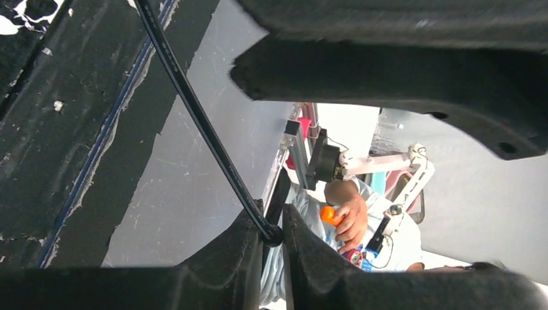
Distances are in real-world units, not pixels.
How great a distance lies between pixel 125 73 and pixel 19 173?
94 millimetres

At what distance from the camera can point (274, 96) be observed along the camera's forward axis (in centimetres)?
11.3

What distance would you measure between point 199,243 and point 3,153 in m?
0.28

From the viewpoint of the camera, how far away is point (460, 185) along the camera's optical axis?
2426 mm

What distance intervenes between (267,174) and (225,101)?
11.35 inches

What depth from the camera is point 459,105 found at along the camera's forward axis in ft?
0.40

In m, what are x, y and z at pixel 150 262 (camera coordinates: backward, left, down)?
(-0.323, 0.119, 0.104)

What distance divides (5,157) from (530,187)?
9.414ft

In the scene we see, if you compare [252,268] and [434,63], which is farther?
[434,63]

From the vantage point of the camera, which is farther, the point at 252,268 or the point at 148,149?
the point at 148,149

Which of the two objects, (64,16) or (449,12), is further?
(64,16)

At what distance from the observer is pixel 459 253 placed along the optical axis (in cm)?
233.4

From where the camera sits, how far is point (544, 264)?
2.19 meters

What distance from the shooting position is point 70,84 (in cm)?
20.0

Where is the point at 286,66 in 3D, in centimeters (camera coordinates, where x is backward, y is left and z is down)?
(-11.3, -0.4, -2.9)

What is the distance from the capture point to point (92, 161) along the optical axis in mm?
227

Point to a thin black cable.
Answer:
(186, 101)

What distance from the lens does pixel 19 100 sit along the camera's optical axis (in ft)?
0.57
